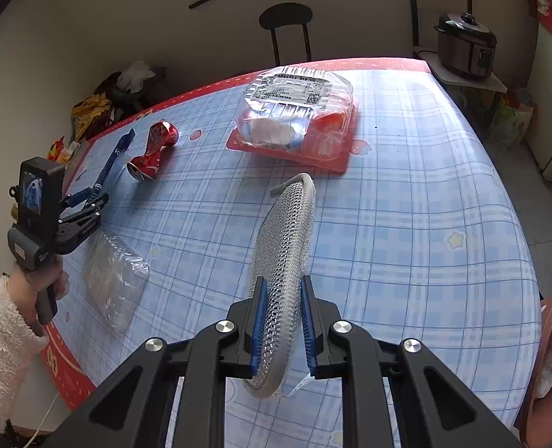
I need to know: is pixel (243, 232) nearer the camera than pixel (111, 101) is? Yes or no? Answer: yes
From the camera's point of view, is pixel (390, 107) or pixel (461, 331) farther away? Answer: pixel (390, 107)
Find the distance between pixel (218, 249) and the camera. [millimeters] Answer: 245 millimeters
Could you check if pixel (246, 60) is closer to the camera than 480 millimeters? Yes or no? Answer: no
